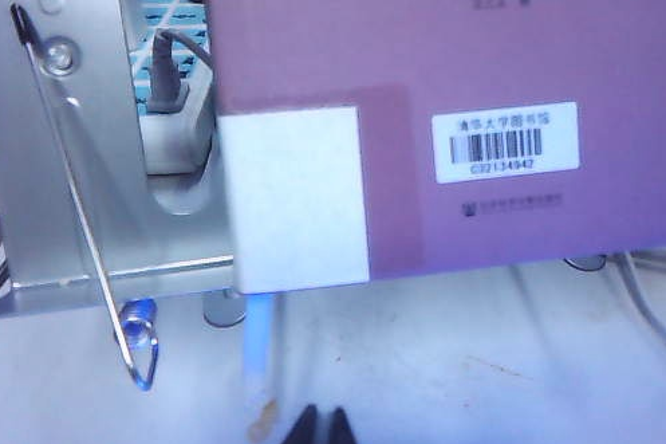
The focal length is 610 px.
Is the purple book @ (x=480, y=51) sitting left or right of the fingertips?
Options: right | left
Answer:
right
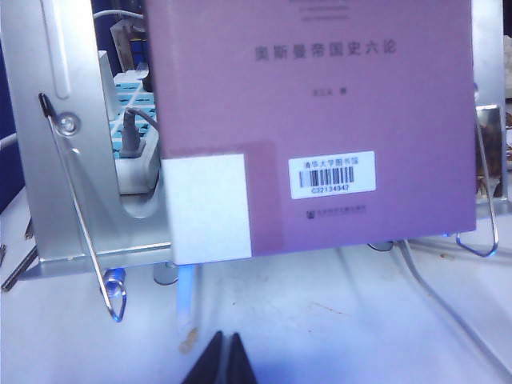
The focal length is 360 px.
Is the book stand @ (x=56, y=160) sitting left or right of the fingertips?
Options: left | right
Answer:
left
